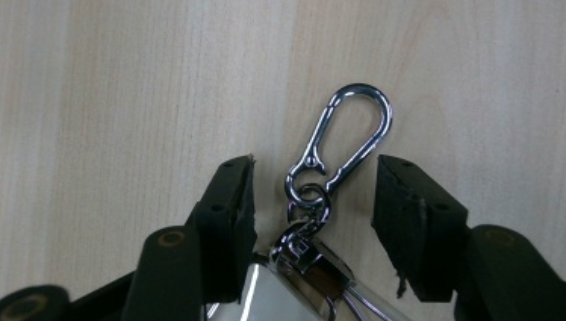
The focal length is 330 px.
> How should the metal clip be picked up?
Grip it gently by its sides
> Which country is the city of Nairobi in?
Kenya
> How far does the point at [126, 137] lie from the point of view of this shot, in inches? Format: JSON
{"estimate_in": 4.7}
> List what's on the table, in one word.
Keychain
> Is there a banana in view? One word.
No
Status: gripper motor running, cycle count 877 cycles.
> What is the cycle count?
The cycle count is 877 cycles.
